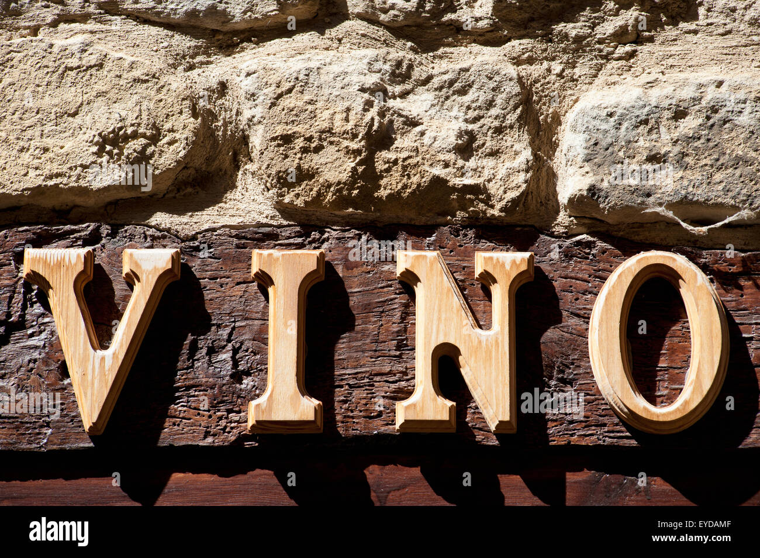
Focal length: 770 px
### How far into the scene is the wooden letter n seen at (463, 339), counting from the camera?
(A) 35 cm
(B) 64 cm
B

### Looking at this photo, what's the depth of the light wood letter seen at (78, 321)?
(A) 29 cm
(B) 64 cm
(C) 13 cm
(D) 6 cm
B

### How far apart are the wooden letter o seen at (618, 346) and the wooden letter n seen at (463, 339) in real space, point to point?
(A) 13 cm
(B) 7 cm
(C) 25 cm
A

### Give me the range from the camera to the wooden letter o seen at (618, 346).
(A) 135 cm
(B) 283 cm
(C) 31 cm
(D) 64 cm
D

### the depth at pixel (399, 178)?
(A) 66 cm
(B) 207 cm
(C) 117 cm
A

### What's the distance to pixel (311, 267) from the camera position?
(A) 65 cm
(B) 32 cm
A

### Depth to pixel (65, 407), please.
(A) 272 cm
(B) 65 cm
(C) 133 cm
B

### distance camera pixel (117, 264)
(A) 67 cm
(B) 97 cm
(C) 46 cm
A

